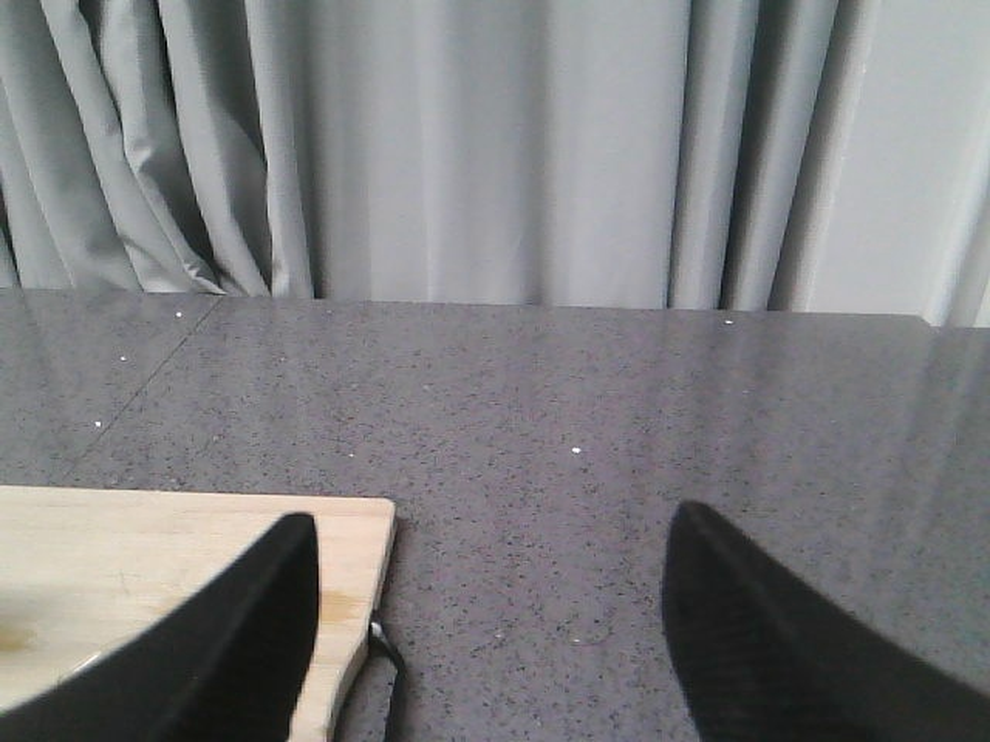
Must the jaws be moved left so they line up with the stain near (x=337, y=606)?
Yes

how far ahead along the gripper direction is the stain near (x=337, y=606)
20.8 centimetres

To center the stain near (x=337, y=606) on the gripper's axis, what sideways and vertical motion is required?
7.7 centimetres to the left, 17.5 centimetres down

